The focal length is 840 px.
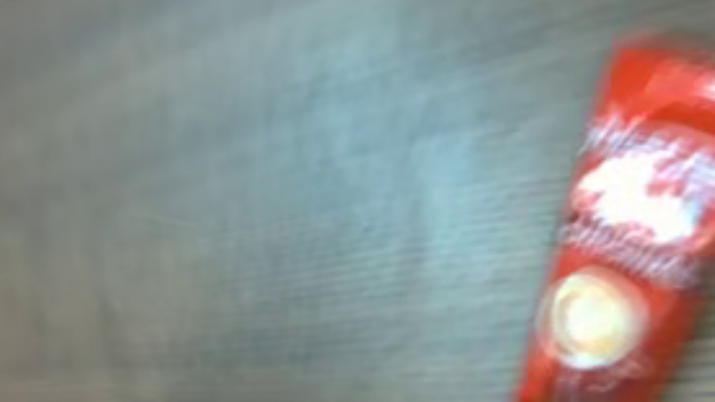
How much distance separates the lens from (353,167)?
20.5 cm

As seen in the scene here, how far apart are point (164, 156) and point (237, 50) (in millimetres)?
41

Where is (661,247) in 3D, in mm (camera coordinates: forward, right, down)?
(151, 56, 9)

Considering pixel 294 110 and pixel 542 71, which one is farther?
pixel 294 110

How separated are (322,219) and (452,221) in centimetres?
3.9

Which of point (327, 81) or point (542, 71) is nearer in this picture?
point (542, 71)

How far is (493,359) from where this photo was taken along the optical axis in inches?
7.16

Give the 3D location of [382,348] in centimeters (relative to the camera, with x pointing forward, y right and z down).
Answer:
(20.1, 0.6, 3.5)

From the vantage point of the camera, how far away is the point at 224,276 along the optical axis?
0.772 feet

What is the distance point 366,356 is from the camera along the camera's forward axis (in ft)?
0.671

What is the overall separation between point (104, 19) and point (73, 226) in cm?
6.7

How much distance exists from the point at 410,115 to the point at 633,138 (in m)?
0.057

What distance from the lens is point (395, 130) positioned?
19.7 centimetres

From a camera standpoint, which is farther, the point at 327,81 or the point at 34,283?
the point at 34,283

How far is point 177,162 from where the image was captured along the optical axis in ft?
0.810

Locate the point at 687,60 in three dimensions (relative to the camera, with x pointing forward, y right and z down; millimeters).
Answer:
(150, 61, -26)

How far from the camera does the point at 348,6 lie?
20.5cm

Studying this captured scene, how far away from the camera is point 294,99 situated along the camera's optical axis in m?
0.217

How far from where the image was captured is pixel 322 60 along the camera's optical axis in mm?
211

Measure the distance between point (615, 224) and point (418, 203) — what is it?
2.01 inches

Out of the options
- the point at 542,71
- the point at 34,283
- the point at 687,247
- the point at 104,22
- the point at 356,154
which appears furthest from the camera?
the point at 34,283

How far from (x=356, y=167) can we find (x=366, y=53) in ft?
0.090

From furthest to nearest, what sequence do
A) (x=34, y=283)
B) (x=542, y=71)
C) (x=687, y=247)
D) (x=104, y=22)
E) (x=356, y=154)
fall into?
(x=34, y=283), (x=104, y=22), (x=356, y=154), (x=542, y=71), (x=687, y=247)
